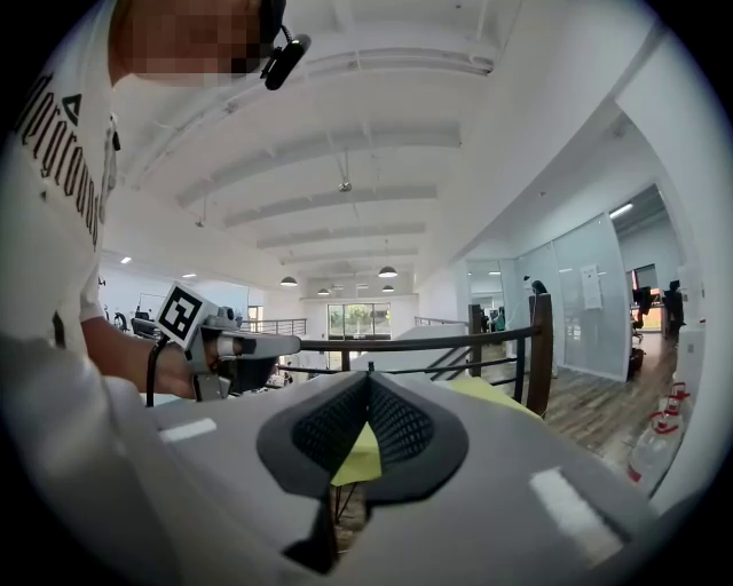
The point at (490, 263) lies at roughly 3.83 m from the camera.
The point at (458, 232) lies at roughly 2.67 m from the camera.
The point at (309, 148) lies at roughly 2.17 m from the camera.
The point at (297, 150) lies at roughly 2.18 m from the camera.
The point at (364, 143) lies at roughly 2.17 m from the camera.
The point at (289, 158) lies at roughly 2.22 m from the camera.
